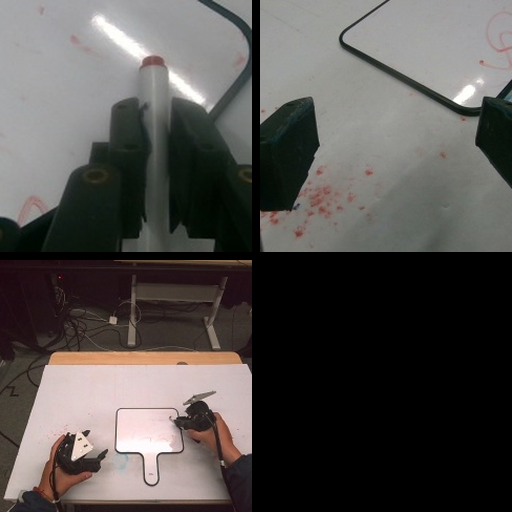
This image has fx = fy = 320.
Between the spot at <119, 181> and the marker at <153, 162>, the one that lies farther from the camera is the marker at <153, 162>.
The real-world distance between the spot at <17, 100> and the marker at <153, 162> is approximately 63 mm.
The straight-line distance between the spot at <224, 171> and the spot at <40, 165> is 70 mm.
The spot at <153, 184> appears at a camera distance of 92 mm.
Looking through the camera, the spot at <153, 6> is about 134 mm away.
